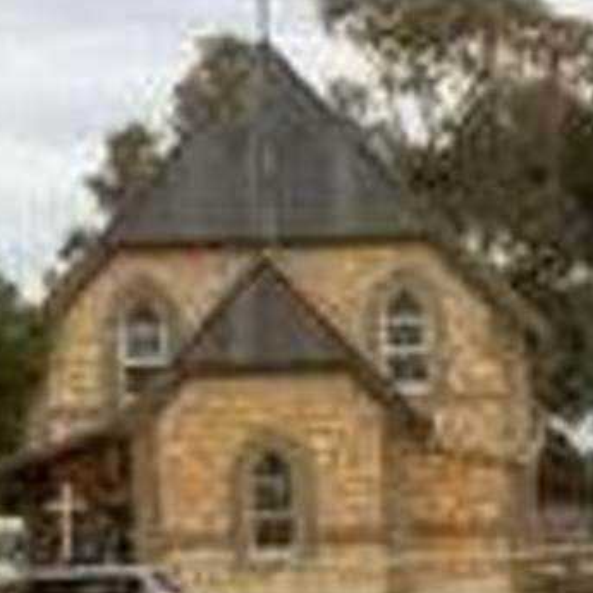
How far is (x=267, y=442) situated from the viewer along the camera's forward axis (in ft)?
246

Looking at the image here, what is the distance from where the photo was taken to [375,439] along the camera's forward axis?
74.7 metres

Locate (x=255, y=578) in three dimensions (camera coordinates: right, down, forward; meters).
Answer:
(-0.67, 4.58, 74.74)

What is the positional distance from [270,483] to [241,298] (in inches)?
124

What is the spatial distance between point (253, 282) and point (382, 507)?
13.9 ft

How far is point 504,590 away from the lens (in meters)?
76.3

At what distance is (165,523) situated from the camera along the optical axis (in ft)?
246

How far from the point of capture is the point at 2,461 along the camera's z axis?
6490 centimetres

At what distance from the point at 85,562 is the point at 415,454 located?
6.80 meters

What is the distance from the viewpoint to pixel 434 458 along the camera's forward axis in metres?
76.8

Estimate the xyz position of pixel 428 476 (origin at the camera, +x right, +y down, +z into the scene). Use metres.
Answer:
(2.21, 3.01, 76.89)

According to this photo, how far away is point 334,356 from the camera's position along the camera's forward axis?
74895 millimetres

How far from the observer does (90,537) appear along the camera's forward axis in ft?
261

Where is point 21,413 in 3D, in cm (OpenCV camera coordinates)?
(-371, 158, 6211)

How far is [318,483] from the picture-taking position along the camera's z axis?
74.7 metres

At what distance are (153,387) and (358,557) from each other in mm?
5052
